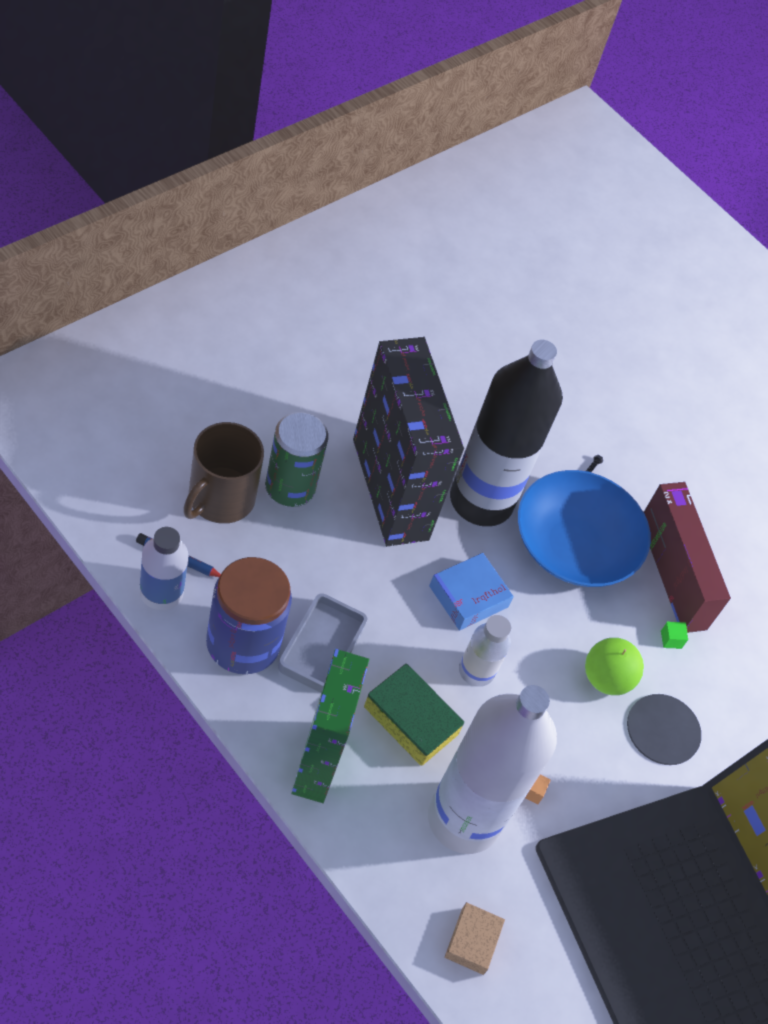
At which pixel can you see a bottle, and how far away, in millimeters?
[493,770], 1490 millimeters

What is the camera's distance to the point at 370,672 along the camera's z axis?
177.7cm

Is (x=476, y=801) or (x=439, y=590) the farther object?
(x=439, y=590)

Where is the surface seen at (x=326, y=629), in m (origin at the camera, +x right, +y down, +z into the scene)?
(-0.070, 0.143, 1.795)

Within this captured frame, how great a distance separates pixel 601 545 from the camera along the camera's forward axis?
1935mm

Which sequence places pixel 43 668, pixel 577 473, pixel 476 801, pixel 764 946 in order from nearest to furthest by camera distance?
pixel 476 801 → pixel 764 946 → pixel 577 473 → pixel 43 668

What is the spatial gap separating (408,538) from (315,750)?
392 millimetres

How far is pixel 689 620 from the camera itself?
1860 mm

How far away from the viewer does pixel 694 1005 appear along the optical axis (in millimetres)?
1610

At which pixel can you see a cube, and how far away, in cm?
[674,635], 185.3 cm

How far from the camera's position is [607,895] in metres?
1.662

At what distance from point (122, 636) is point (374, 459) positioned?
0.892 metres

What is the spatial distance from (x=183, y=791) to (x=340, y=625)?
784 mm

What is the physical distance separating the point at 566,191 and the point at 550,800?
3.340 ft

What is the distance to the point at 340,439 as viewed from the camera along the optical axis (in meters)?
1.959

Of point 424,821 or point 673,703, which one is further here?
point 673,703

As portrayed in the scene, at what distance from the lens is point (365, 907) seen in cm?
161.8

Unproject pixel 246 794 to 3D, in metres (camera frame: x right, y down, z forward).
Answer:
(-0.231, 0.474, 2.473)

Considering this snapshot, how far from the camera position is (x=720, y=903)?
1.680 metres
